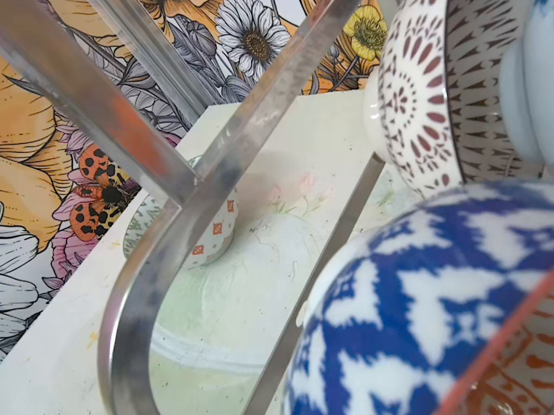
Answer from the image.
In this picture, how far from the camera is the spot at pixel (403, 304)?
6 centimeters
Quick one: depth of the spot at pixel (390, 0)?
21 centimeters
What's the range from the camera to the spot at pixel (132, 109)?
11 centimeters
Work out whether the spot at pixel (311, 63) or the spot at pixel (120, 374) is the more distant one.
the spot at pixel (311, 63)
